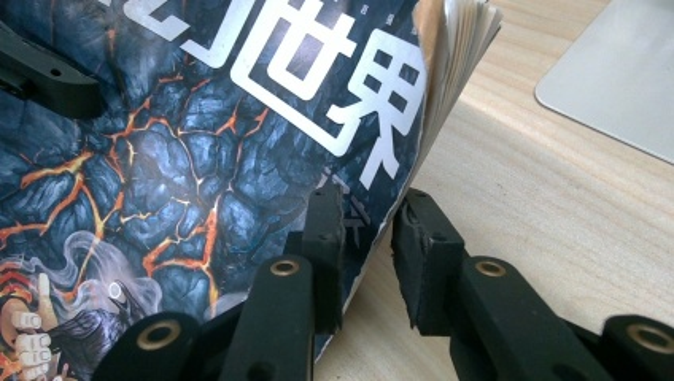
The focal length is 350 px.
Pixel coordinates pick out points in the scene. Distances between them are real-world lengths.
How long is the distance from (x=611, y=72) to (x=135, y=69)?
8.14 inches

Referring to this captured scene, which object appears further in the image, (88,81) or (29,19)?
(29,19)

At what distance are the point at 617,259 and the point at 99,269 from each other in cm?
20.2

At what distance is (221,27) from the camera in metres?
0.113

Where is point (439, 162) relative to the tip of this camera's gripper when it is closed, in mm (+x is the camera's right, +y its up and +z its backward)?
(40, 19, -50)

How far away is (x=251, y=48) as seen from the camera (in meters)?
0.110

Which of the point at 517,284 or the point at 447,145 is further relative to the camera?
the point at 447,145

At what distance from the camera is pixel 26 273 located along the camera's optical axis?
147mm

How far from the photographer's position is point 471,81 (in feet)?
0.579

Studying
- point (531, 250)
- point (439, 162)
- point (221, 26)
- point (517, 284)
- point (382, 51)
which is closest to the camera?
point (517, 284)

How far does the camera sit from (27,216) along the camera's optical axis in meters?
0.147

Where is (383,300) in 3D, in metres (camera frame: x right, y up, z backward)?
(0.020, -0.046, -0.143)

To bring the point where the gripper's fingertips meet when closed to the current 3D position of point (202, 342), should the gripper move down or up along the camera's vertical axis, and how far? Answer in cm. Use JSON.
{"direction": "down", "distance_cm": 1.9}

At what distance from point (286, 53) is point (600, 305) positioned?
0.138 meters

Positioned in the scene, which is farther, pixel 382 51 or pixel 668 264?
pixel 668 264

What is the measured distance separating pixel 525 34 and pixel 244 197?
0.552 feet

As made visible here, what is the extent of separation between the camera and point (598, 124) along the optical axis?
0.487 feet

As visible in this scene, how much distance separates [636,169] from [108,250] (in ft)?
0.710

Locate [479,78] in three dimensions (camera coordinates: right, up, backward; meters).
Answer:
(0.073, 0.057, -0.176)

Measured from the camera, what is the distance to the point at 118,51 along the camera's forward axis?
138 mm

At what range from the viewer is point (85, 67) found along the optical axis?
141 millimetres

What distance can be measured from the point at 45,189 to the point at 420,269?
0.159 metres

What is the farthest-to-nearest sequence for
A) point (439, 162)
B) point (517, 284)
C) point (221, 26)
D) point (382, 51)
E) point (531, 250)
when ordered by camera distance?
point (439, 162), point (531, 250), point (221, 26), point (382, 51), point (517, 284)

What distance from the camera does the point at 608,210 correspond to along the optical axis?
0.442 ft

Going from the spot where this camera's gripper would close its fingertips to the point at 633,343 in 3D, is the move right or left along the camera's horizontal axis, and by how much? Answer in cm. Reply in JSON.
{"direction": "right", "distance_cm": 3.7}

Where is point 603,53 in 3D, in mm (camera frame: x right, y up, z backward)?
(126, 65, -162)

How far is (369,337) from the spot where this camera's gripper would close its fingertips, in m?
0.059
